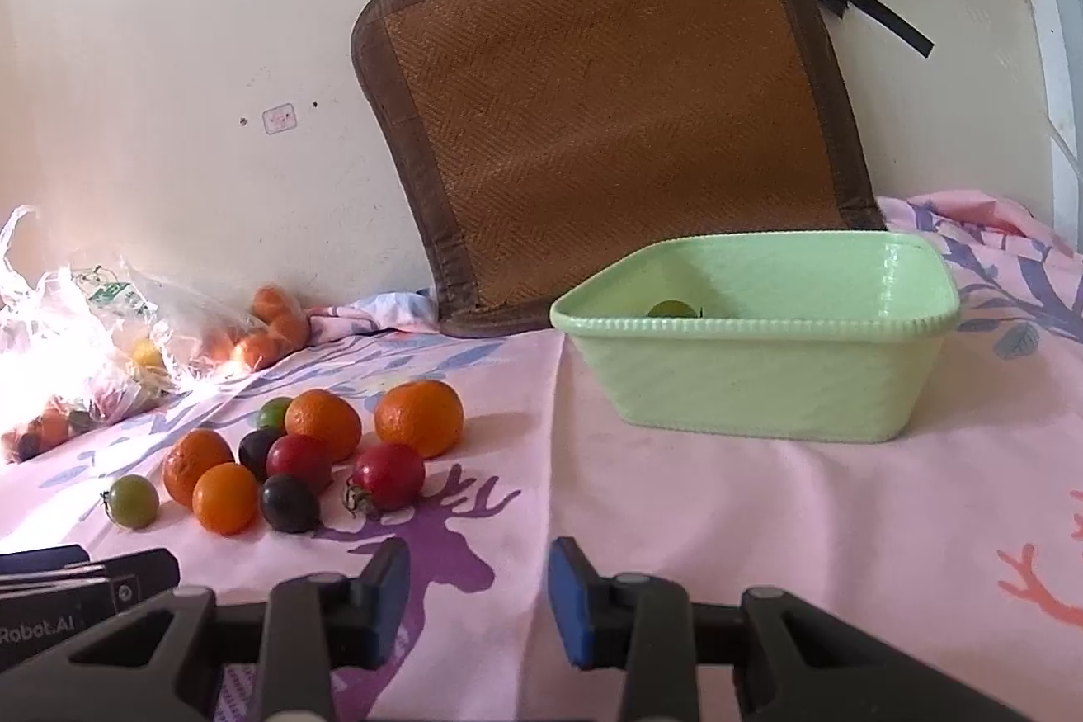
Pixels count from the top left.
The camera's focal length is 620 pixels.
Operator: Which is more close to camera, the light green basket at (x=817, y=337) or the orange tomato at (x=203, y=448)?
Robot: The light green basket.
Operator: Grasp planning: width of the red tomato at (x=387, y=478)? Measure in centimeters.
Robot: 2.8 cm.
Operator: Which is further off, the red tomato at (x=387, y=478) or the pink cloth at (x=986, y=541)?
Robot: The red tomato.
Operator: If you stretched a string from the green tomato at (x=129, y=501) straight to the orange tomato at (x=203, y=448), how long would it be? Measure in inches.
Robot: 2.0 in.
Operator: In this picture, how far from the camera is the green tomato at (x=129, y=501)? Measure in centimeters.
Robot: 27.0 cm.
